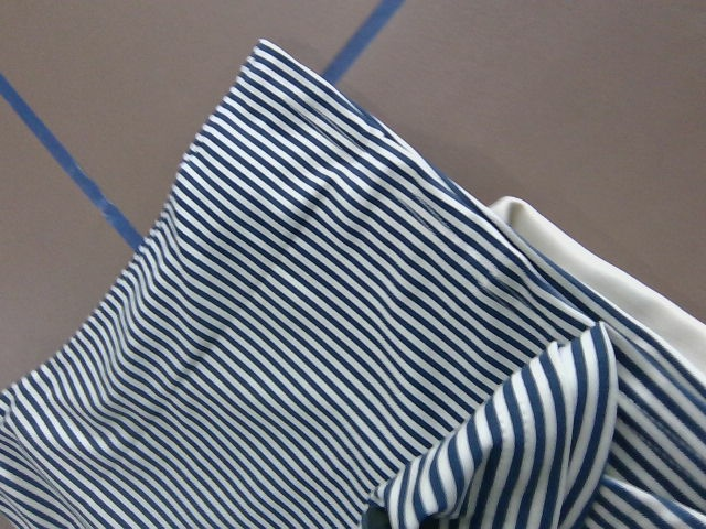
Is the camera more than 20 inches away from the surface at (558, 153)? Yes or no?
No

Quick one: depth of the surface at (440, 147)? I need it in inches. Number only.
9.6

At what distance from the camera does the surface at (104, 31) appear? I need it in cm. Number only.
30.6

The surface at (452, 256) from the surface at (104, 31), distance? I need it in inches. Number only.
9.8

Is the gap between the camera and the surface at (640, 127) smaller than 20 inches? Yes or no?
Yes

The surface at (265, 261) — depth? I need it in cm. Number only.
26.8

